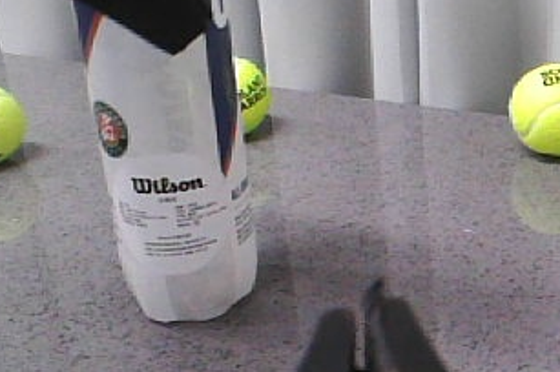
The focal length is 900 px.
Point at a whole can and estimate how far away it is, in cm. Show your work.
Position in the image: (163, 108)
Opposite edges: (98, 128), (239, 109)
Size in pixels = √((239 - 98)² + (128 - 109)²) = 142 px
Actual size ≈ 7.0 cm
Depth = focal length · actual size / size in pixels = 900 · 7.0 / 142 = 44.4 cm
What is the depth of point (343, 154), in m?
0.695
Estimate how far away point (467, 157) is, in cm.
67.5
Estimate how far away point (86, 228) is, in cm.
60.6
